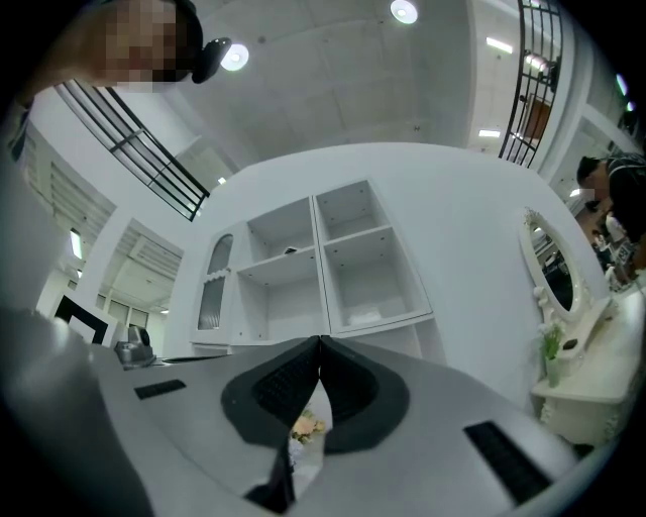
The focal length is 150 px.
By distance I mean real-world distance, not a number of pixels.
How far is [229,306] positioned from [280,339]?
0.933 feet

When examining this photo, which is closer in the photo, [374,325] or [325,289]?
[374,325]

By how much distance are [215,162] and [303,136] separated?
2062 mm

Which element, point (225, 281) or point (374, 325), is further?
point (225, 281)

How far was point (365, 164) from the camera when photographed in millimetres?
1121

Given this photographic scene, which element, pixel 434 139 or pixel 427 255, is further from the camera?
pixel 434 139

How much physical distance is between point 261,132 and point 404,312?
4.167 m

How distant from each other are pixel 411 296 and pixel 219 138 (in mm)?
4181

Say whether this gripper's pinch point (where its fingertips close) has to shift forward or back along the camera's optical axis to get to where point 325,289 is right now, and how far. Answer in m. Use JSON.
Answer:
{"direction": "forward", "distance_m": 0.362}

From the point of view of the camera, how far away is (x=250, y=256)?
0.744m

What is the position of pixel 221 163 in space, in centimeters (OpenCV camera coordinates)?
(-222.9, -210.4, 262.8)

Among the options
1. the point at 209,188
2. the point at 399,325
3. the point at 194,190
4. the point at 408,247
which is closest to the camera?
the point at 399,325

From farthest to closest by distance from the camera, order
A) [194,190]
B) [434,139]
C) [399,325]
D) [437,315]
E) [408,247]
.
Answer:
[434,139], [194,190], [437,315], [408,247], [399,325]

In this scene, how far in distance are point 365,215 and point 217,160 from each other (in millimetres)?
3618

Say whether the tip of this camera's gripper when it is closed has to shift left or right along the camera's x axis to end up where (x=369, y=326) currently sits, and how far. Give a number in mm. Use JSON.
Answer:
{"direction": "right", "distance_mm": 130}

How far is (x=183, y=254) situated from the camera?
1.438m

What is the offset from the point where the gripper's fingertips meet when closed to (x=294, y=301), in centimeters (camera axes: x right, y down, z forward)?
(-13.9, 15.4, 62.3)

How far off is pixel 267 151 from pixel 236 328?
400.6cm

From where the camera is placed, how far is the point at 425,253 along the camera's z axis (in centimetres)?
64.7

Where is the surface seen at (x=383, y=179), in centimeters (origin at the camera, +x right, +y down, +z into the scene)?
(41.9, -56.9, 96.7)

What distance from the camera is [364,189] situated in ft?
2.224

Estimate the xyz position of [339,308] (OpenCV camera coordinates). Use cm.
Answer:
(5.8, 17.9, 54.0)

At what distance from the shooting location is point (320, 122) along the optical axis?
2.739 metres

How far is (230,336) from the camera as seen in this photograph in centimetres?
49.1

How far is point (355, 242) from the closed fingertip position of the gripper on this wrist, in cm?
47.2

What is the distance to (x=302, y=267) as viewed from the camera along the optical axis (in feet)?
2.170

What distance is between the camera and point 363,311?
2.017 feet
